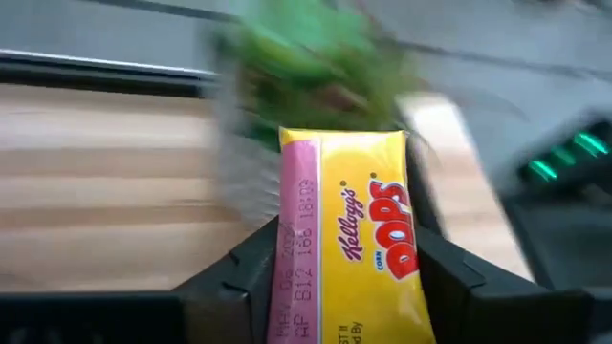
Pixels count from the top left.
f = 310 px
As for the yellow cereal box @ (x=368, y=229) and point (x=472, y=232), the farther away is point (x=472, y=232).
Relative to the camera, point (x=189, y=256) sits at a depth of 264 mm.
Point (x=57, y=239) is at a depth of 241 mm.
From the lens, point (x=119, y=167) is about 282 mm away.
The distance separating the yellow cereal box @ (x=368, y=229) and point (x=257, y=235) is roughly 30 mm.
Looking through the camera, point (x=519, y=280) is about 62 mm away.
